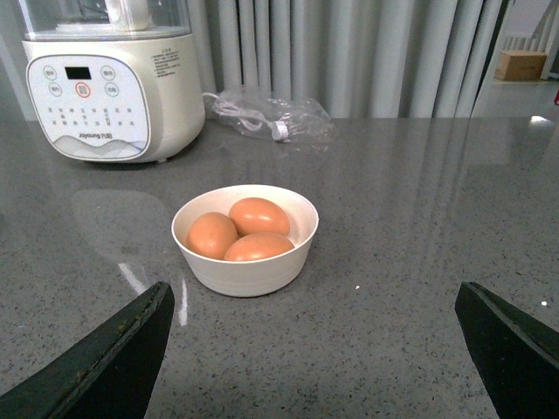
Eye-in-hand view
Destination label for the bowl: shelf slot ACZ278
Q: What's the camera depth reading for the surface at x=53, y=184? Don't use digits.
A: eighteen inches
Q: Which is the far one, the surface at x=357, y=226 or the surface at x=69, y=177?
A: the surface at x=69, y=177
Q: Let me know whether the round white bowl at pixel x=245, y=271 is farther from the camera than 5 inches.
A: yes
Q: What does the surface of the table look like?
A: It is dark grey with fine light speckles.
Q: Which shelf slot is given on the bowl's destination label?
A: ACZ278
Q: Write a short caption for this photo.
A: Bowl of eggs on a dark table
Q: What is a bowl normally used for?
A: Holding food
